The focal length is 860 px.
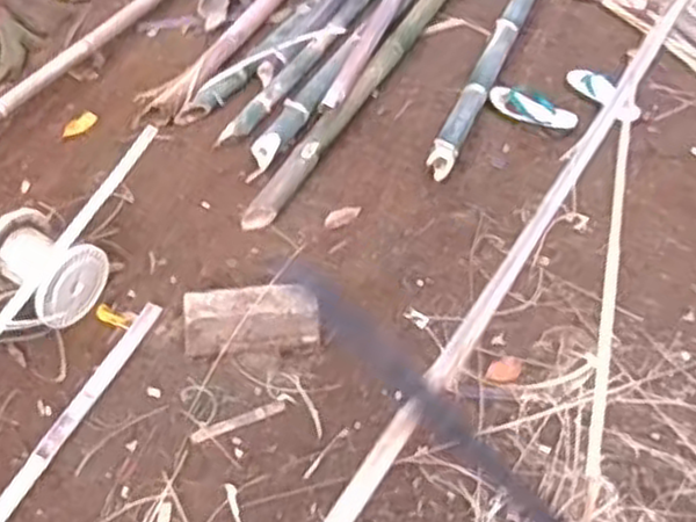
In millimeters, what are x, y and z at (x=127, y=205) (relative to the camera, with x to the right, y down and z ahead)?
(-526, -131, 2031)

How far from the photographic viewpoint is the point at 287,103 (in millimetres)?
2228

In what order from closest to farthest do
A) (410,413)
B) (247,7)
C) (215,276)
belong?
(410,413), (215,276), (247,7)

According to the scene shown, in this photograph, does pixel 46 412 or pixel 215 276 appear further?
pixel 215 276

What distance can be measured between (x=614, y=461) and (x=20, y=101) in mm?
1700

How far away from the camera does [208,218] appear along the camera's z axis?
81.33 inches

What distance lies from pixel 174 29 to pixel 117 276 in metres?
0.915

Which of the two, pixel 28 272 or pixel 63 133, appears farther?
pixel 63 133

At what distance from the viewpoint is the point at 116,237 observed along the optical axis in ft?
6.474

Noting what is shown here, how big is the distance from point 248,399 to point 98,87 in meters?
1.053

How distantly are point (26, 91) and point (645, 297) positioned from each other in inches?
65.49

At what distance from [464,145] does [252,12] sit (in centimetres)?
77.6

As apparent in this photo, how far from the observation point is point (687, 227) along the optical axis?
222.1 cm

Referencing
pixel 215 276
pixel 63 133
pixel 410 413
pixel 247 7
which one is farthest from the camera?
pixel 247 7

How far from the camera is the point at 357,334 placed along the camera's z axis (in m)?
1.873

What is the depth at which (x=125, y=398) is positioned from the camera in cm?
175.0

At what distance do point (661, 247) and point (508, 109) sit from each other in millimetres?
555

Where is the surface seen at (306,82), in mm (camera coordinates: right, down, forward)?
(-113, -488, 2359)

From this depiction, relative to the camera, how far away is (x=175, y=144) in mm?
2203

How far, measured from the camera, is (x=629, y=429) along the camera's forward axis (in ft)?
5.814

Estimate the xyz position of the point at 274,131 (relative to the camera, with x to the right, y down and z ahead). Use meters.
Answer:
(-0.187, -0.327, 2.174)

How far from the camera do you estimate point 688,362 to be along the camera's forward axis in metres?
1.909
